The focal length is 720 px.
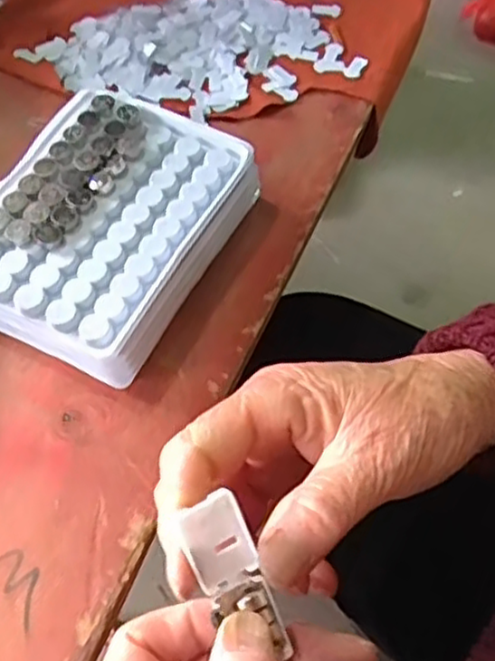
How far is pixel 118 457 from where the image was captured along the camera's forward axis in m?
0.293

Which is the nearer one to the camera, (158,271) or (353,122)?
(158,271)

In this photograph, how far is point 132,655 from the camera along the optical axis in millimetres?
210

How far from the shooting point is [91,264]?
0.307 m

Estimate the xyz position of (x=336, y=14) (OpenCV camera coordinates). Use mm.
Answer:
(54, -192, 449)

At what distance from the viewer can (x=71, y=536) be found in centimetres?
27.7

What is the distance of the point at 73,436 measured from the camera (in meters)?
0.298

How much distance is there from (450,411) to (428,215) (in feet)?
3.038

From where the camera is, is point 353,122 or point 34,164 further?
point 353,122

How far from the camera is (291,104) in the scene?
410 millimetres

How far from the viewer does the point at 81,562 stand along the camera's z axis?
27.1cm

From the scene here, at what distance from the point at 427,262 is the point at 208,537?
3.174 feet

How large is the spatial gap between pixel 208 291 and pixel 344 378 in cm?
10.8

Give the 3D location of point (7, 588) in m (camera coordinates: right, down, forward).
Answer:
(-0.090, 0.097, 0.265)

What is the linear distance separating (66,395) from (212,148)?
135mm

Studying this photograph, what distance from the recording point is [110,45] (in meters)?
0.419

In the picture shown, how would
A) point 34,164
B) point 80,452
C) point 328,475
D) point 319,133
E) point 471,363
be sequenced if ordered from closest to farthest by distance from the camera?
point 328,475 < point 471,363 < point 80,452 < point 34,164 < point 319,133

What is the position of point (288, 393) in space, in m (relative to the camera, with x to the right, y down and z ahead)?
(0.014, 0.021, 0.243)

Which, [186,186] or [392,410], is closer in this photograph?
[392,410]

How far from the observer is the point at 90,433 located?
299mm

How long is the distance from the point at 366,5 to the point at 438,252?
71.6cm

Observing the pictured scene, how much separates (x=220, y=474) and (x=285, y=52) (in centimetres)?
29.1

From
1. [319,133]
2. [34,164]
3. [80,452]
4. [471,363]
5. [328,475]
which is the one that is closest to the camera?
[328,475]
